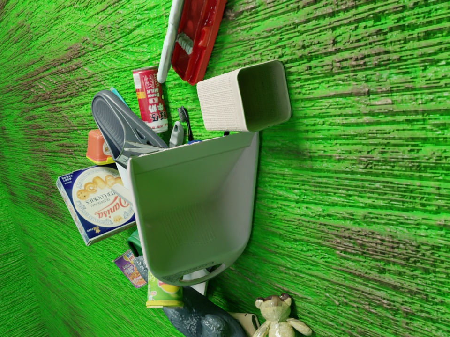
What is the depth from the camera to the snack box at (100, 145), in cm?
108.6
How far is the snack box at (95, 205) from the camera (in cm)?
108.0
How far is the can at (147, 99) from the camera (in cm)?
88.0
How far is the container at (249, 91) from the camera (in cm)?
64.6
